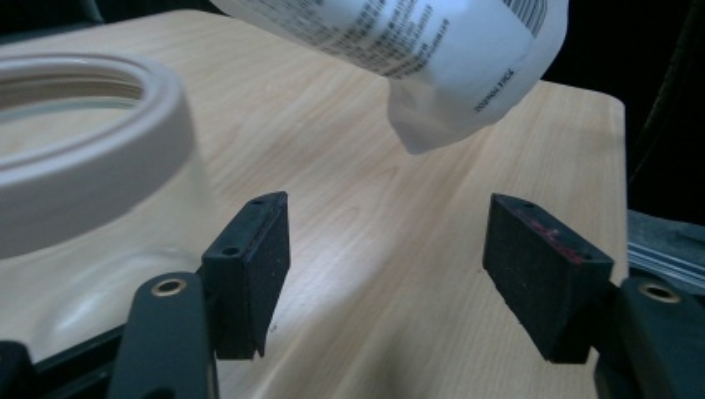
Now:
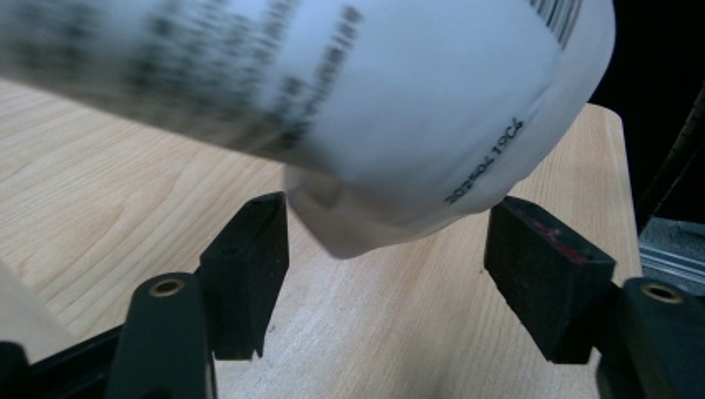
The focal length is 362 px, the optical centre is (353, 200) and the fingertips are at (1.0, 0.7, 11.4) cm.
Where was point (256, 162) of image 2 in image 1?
[308, 118]
